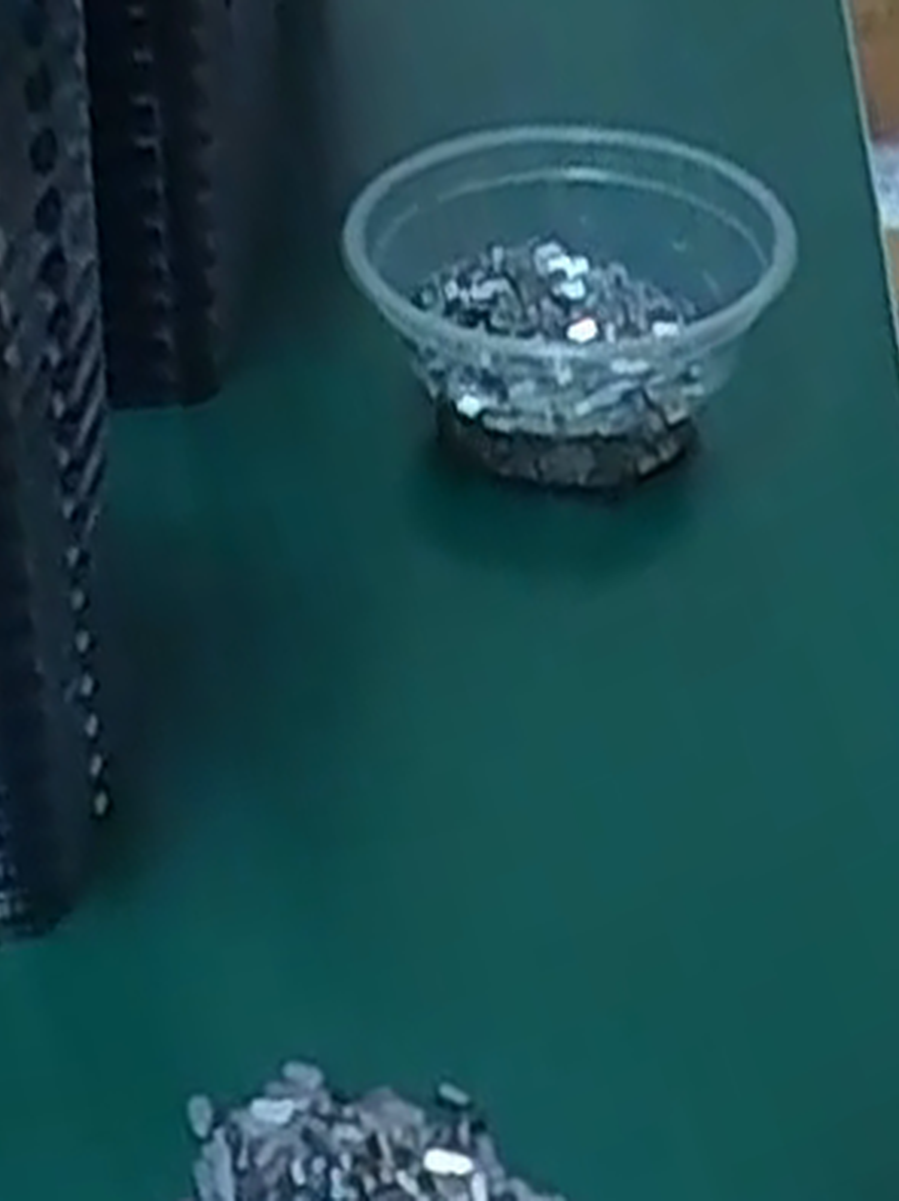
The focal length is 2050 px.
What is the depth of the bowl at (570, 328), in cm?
54.6
